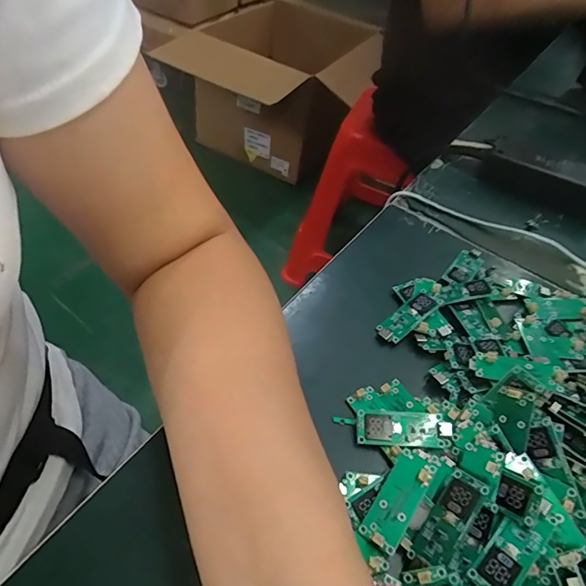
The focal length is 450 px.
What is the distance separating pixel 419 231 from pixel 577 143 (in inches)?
14.31

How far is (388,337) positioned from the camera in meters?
0.296

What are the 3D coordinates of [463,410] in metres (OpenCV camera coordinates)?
(0.097, 0.067, 0.255)

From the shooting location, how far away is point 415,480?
0.223 metres

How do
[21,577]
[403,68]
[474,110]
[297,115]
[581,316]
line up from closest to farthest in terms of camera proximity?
[21,577] < [581,316] < [474,110] < [403,68] < [297,115]

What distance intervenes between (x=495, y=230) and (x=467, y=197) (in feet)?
0.184

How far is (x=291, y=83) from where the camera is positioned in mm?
1244

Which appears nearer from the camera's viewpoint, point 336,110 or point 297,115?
point 336,110

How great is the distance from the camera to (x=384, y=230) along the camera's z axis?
0.407 m

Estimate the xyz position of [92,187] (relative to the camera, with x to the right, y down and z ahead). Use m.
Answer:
(-0.090, -0.048, 0.202)

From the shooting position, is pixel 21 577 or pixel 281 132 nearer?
pixel 21 577

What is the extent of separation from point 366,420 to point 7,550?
234mm

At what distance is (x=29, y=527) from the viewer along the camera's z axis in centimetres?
28.9

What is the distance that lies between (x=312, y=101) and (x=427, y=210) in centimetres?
116.6

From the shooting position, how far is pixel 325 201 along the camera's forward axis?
1.145 meters

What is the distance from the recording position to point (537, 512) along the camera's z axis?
0.672ft

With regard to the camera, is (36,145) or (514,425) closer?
(36,145)

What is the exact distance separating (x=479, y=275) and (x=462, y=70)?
445 millimetres

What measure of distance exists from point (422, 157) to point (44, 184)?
0.774 metres

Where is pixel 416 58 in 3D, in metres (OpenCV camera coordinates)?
(0.213, -0.405, 0.776)

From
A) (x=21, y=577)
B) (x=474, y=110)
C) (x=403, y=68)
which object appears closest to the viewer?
(x=21, y=577)

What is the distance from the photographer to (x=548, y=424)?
22.9 cm

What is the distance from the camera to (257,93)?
1.291 metres
